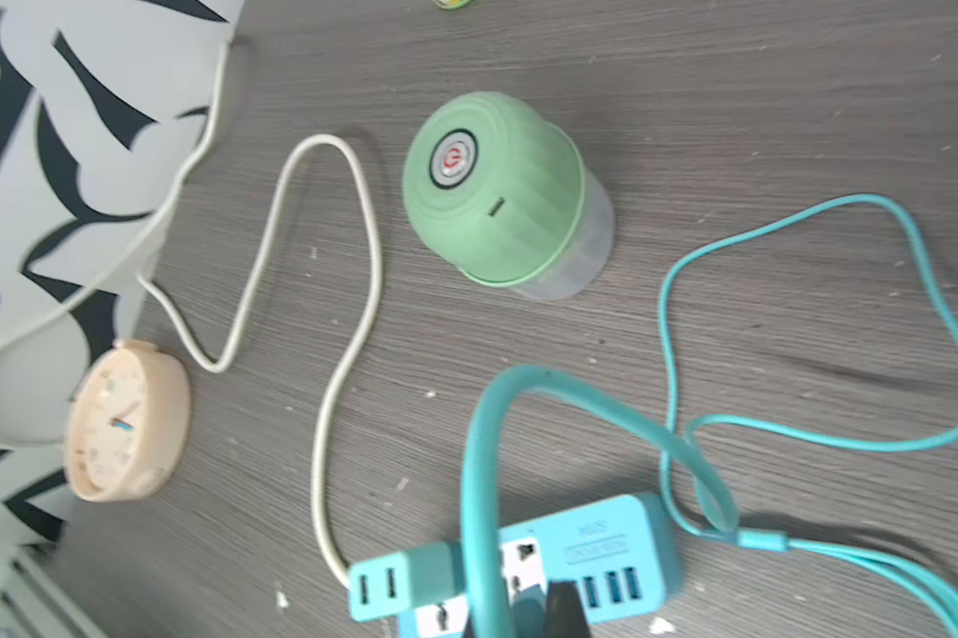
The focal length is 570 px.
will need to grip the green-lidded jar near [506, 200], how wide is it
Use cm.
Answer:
8.0 centimetres
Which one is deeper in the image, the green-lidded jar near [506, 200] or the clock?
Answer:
the clock
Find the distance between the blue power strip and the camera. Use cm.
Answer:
27.8 centimetres
